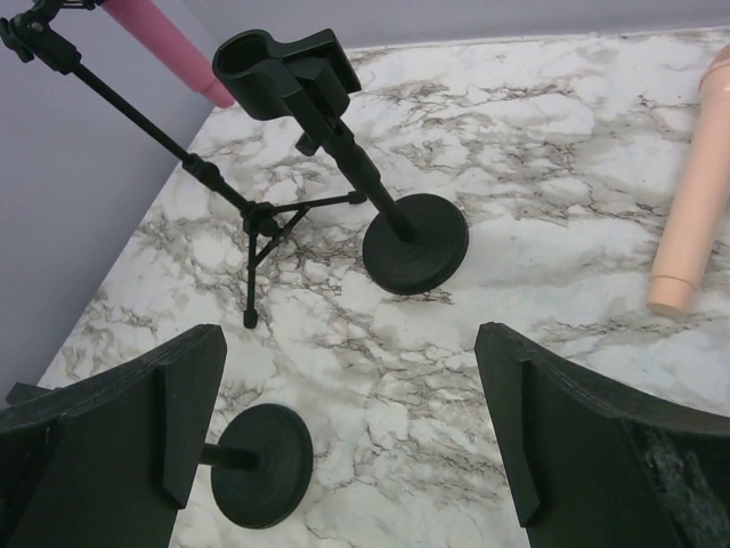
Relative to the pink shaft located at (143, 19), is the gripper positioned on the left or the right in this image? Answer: right
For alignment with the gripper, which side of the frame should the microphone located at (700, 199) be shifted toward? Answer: left
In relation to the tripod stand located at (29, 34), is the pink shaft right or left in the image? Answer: right
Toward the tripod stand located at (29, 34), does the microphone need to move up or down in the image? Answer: up
